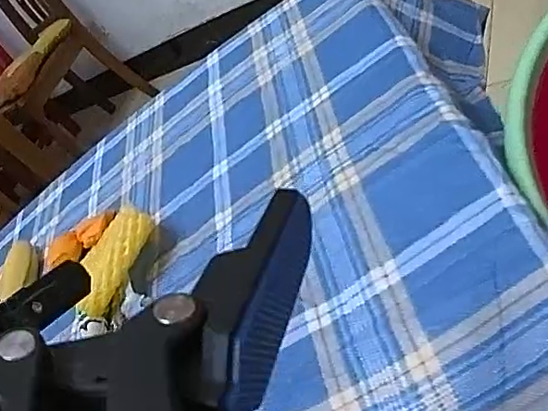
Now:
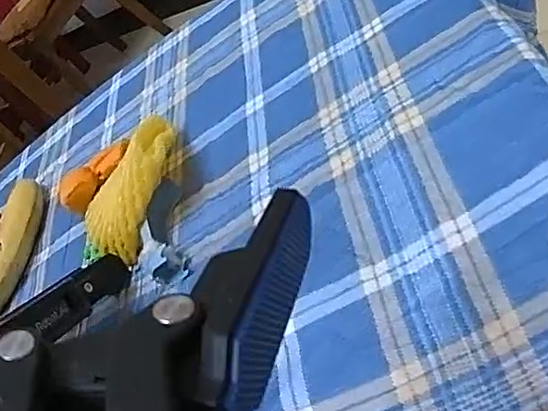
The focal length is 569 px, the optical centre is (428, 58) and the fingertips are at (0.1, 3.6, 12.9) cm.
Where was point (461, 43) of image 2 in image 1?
[392, 108]
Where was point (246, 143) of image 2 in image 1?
[213, 203]
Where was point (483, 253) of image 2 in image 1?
[405, 293]
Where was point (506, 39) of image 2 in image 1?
[431, 102]
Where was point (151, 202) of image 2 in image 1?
[132, 259]
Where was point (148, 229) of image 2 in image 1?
[130, 284]
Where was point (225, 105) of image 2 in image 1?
[195, 170]
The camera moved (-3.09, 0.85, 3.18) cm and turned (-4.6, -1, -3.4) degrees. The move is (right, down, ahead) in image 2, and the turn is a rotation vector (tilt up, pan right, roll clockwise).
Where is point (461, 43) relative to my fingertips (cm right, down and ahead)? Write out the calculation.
In image 1: (392, 108)
Lens distortion: small
Without the rotation = (392, 108) rotated by (4.6, 1, 3.4) degrees = (401, 60)
Shift in x = 401 − 461 = -60 px
Pixels from centre = 401 − 428 = -27 px
Depth = (focal length × move right − pixels from centre × move ahead) / shift = (569 × (-3.09) − (-27) × 3.18) / (-60) = (-1758.21 − (-85.86)) / (-60) = -1672.35 / (-60) = 27.9 cm
Right of the camera = (x − centre x) × depth / focal length = (461 − 428) × 27.9 / 569 = 1.6 cm
Down from the camera = (y − centre y) × depth / focal length = (43 − 58) × 27.9 / 569 = -0.7 cm
Offset = (right, down, depth) − fingertips = (1.6, -0.7, 27.9) − (0.1, 3.6, 12.9) = (1.5, -4.3, 15.0) cm
Between the fingers? no
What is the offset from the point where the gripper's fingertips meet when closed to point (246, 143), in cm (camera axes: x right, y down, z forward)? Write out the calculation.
In image 1: (213, 203)
Lens distortion: too large to triangulate
Estimated depth ≈ 30.7 cm
Right of the camera ≈ -10.2 cm
Down from the camera ≈ 4.8 cm
Offset = (right, down, depth) − fingertips = (-10.2, 4.8, 30.7) − (0.1, 3.6, 12.9) = (-10.3, 1.2, 17.8) cm
Between the fingers? no
